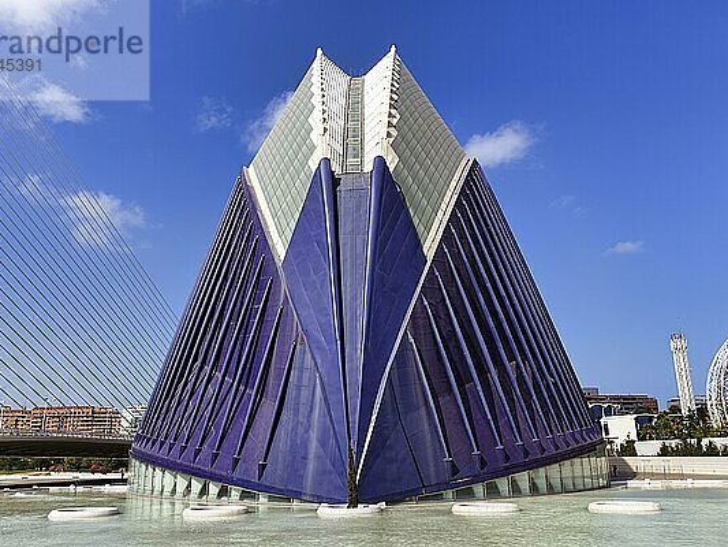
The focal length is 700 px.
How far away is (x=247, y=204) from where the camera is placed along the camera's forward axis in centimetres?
4153

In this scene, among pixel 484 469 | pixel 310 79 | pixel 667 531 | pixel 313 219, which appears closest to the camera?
pixel 667 531

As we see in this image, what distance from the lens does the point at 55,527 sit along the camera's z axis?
2234 cm

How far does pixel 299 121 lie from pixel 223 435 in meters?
20.8

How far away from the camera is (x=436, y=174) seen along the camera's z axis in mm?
40565

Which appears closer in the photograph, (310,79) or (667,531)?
(667,531)

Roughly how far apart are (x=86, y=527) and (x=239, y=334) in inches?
586

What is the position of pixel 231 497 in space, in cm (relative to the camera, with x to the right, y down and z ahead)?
(-579, 975, 3058)

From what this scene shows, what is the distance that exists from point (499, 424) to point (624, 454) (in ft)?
131

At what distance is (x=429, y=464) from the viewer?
94.8 ft

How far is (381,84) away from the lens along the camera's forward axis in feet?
147

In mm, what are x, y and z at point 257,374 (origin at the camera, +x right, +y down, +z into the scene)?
(-4968, 4677, 32650)

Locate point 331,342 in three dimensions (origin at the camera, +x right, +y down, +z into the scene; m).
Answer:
(-1.47, 3.08, 31.36)

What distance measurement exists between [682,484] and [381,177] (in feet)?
83.1

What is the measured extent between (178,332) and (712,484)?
3357cm

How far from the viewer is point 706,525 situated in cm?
2041

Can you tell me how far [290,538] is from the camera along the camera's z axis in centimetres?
1833

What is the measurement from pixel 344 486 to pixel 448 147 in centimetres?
2389

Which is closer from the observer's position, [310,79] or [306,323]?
[306,323]

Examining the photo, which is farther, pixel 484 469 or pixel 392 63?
pixel 392 63

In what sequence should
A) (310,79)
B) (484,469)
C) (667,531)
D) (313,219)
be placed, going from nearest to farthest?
(667,531)
(484,469)
(313,219)
(310,79)

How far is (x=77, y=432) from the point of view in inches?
2945

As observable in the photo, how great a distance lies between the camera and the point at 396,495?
27.9 m
